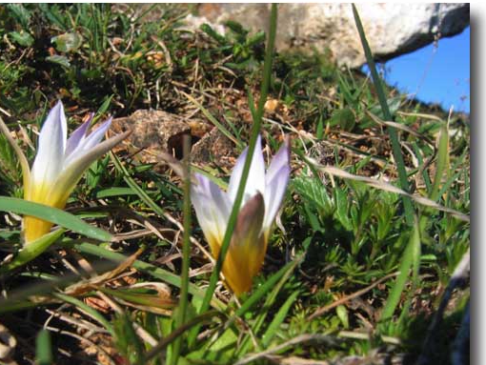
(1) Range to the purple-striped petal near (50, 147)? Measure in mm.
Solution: 178 mm.
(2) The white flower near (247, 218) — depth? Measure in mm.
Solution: 160 mm.
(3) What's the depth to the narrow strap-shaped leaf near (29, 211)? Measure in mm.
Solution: 181 mm.
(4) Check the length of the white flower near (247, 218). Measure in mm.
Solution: 29 mm.
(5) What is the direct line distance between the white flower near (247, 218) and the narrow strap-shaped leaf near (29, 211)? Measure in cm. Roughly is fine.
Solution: 5 cm.
